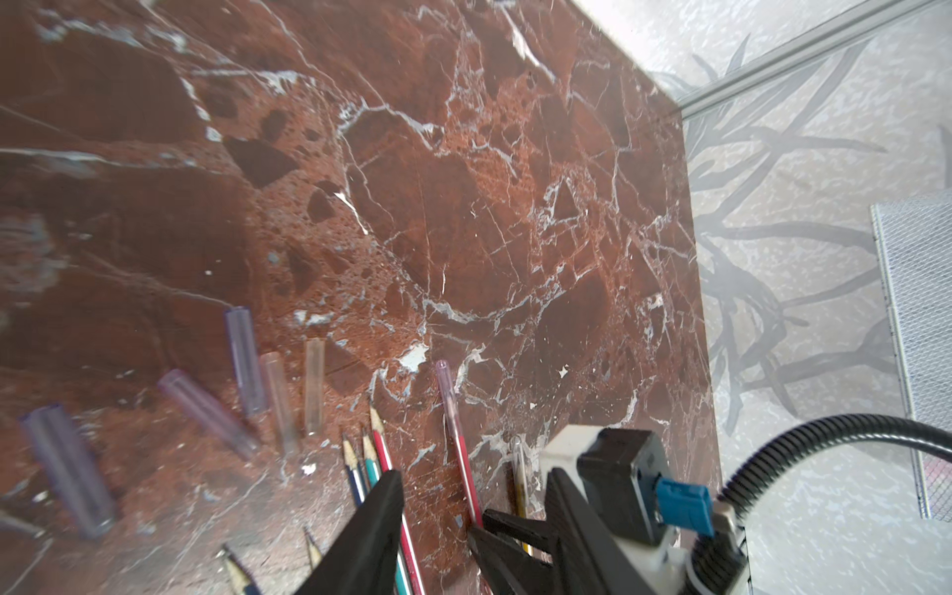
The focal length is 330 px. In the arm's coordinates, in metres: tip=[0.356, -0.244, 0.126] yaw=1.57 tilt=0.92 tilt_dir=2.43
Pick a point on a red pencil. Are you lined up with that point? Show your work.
Red pencil: at (375, 416)
Where the gripper would land, going straight down: (337, 427)
Offset right in the image ≈ 0.019 m
Offset up in the image ≈ 0.004 m
Image right, in the arm's axes = (cos(yaw), sin(yaw)) = (cos(1.57), sin(1.57)) = (0.001, 1.000)
Image up, in the arm's axes = (-sin(yaw), cos(yaw)) = (-1.000, 0.001)
Move = offset right × image right + offset up × image up = 0.019 × (0.001, 1.000) + 0.004 × (-1.000, 0.001) = (-0.004, 0.019) m
Target = tip + move = (0.356, -0.244) + (-0.004, 0.019) = (0.352, -0.225) m
Length of the move = √((-0.004)² + 0.019²) = 0.019 m
Lined up (within 0.02 m)? 0.019 < 0.02, so yes
